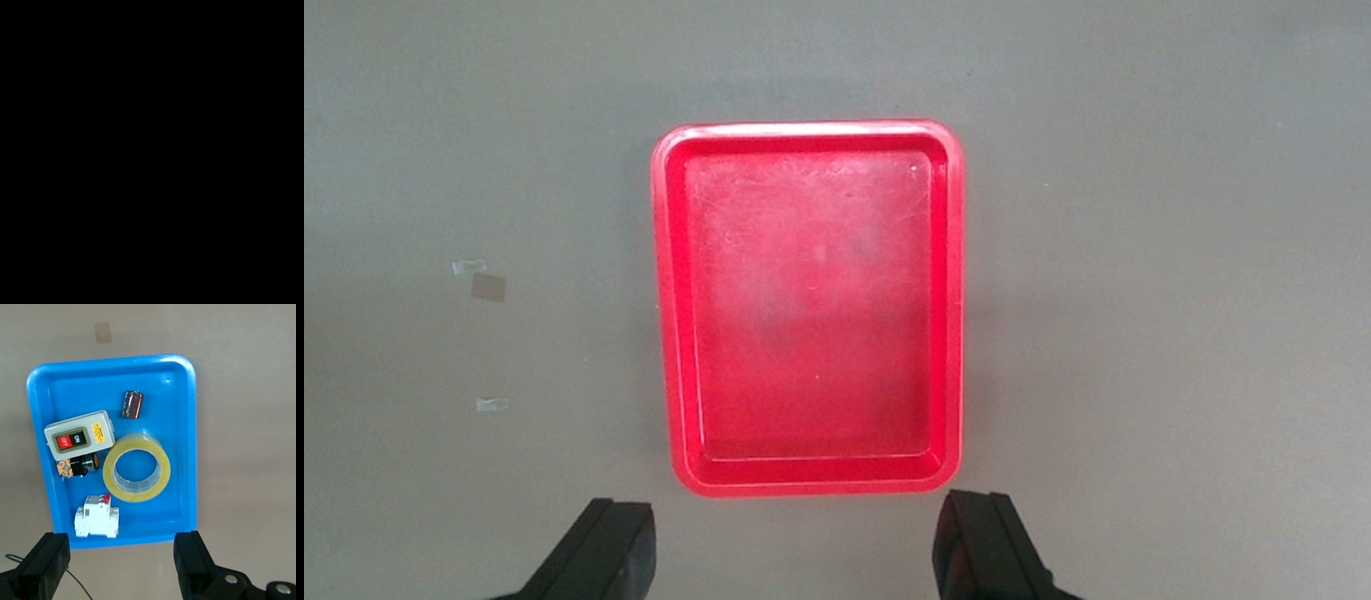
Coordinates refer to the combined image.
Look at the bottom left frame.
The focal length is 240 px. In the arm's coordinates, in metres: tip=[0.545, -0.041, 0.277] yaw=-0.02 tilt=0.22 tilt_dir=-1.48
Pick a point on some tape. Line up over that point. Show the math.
Tape: at (166, 470)
Spot straight below the gripper: (126, 451)
Error right in the picture ≈ 0.064 m
Error up in the picture ≈ -0.034 m
Picture right, in the arm's axes = (cos(yaw), sin(yaw)) = (cos(-0.02), sin(-0.02)) = (1.000, -0.020)
Picture up, in the arm's axes = (-sin(yaw), cos(yaw)) = (0.020, 1.000)
Move = error right × picture right + error up × picture up = 0.064 × (1.000, -0.020) + (-0.034) × (0.020, 1.000) = (0.063, -0.035) m
Target = tip + move = (0.545, -0.041) + (0.063, -0.035) = (0.608, -0.076) m
Length of the move = √(0.063² + (-0.035)²) = 0.072 m
Lined up to begin with (within 0.02 m)? 0.072 ≥ 0.02, so no
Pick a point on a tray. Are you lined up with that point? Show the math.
Tray: at (172, 396)
Spot straight below the gripper: (126, 451)
Error right in the picture ≈ 0.079 m
Error up in the picture ≈ 0.081 m
Picture right, in the arm's axes = (cos(yaw), sin(yaw)) = (cos(-0.02), sin(-0.02)) = (1.000, -0.020)
Picture up, in the arm's axes = (-sin(yaw), cos(yaw)) = (0.020, 1.000)
Move = error right × picture right + error up × picture up = 0.079 × (1.000, -0.020) + 0.081 × (0.020, 1.000) = (0.081, 0.079) m
Target = tip + move = (0.545, -0.041) + (0.081, 0.079) = (0.626, 0.038) m
Length of the move = √(0.081² + 0.079²) = 0.113 m
Lined up (within 0.02 m)? 0.113 ≥ 0.02, so no
